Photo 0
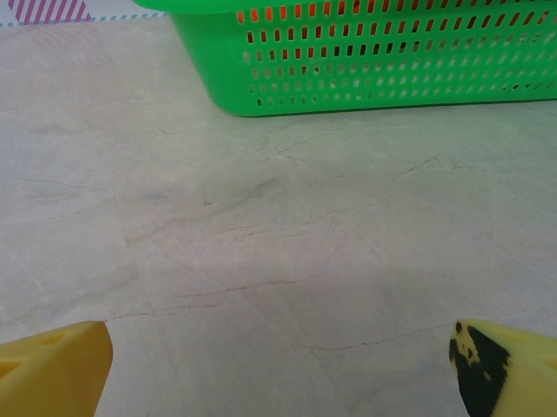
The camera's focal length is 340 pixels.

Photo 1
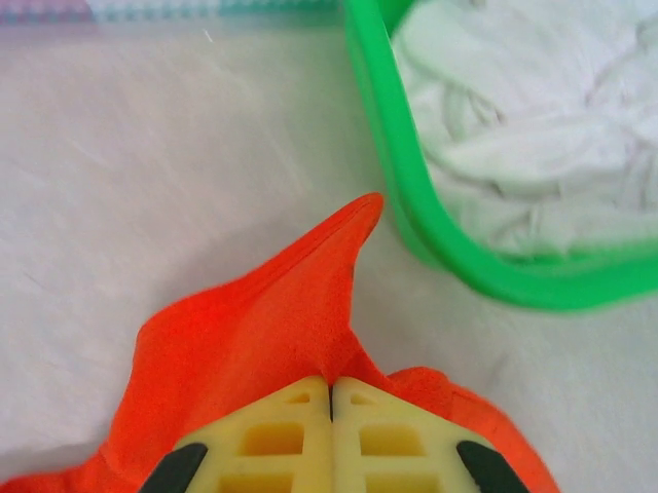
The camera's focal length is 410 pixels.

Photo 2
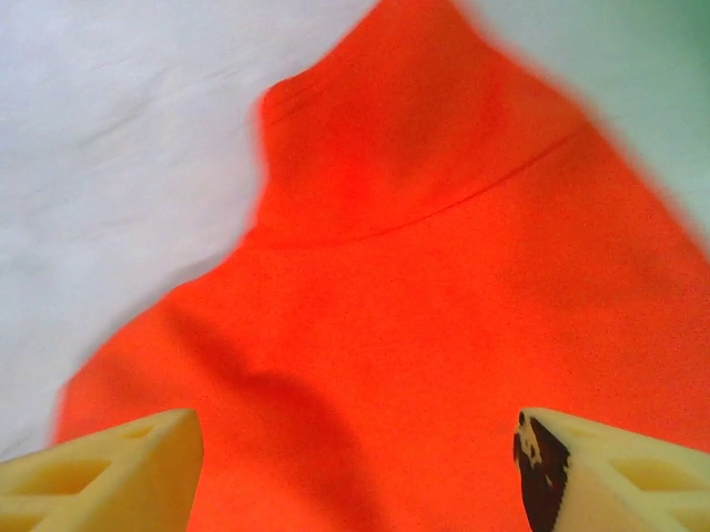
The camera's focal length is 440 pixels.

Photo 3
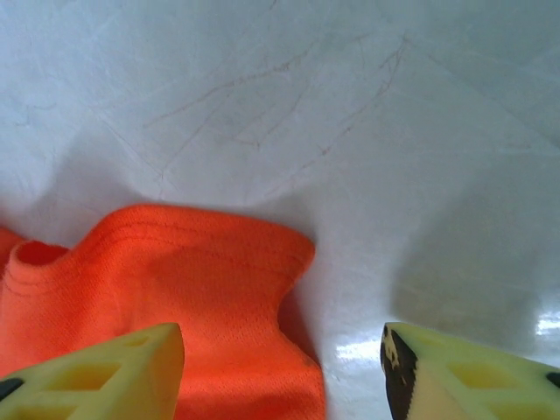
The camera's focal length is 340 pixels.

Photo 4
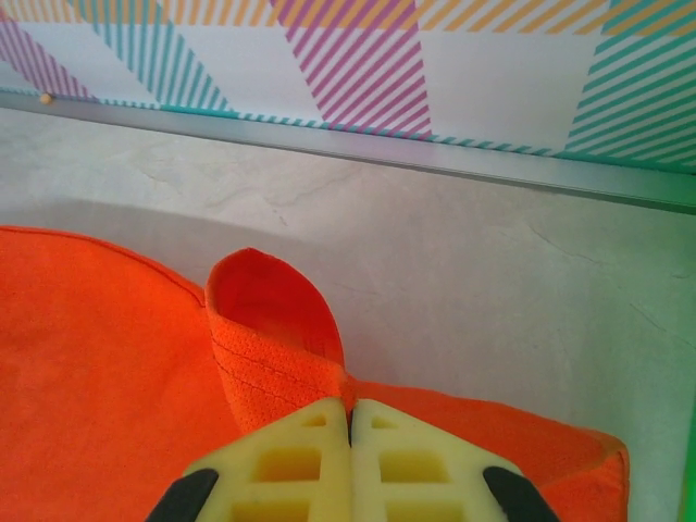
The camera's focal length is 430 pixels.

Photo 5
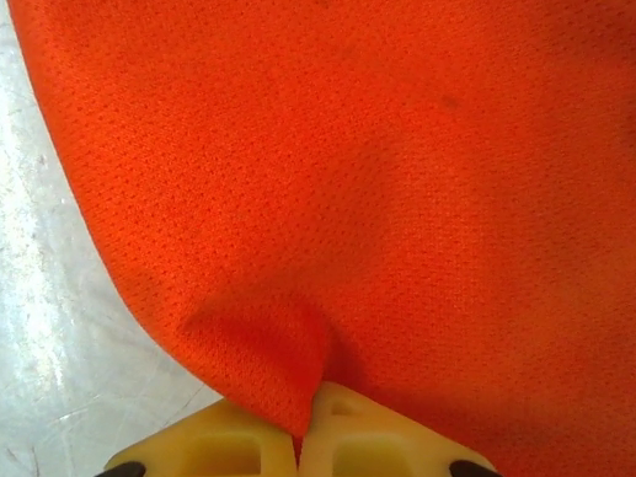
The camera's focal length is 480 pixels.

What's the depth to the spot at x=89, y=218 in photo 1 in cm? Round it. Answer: Depth: 22 centimetres.
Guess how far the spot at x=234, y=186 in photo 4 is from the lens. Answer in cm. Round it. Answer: About 33 centimetres from the camera.
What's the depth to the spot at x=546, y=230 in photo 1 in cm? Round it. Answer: 23 centimetres.
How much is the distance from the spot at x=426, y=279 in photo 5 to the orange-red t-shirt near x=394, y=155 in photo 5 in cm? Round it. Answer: Roughly 2 centimetres.
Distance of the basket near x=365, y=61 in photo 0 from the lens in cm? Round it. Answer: 20 centimetres from the camera.
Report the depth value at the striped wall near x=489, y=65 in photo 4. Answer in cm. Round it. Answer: That's 23 centimetres.
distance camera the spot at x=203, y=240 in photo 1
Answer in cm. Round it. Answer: Looks like 23 centimetres.
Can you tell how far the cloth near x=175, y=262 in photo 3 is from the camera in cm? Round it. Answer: Looks like 12 centimetres.
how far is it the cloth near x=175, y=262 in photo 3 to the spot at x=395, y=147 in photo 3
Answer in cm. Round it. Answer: About 8 centimetres apart.
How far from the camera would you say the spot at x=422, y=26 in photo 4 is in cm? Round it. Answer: The camera is 22 centimetres from the spot at x=422, y=26 in photo 4.
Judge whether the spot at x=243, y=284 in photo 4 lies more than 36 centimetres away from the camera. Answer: No.
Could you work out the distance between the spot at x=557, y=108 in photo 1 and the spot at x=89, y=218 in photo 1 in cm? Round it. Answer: roughly 29 centimetres
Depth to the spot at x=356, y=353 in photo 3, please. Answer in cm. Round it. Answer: Depth: 11 centimetres.
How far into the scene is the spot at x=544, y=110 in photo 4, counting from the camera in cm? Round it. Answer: The spot at x=544, y=110 in photo 4 sits about 25 centimetres away.
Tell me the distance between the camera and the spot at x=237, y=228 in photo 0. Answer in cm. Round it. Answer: It's 19 centimetres away.
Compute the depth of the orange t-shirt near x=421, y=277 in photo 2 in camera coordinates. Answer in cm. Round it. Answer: 21 centimetres, roughly.
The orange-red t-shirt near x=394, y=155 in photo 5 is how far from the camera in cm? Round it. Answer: Depth: 9 centimetres.
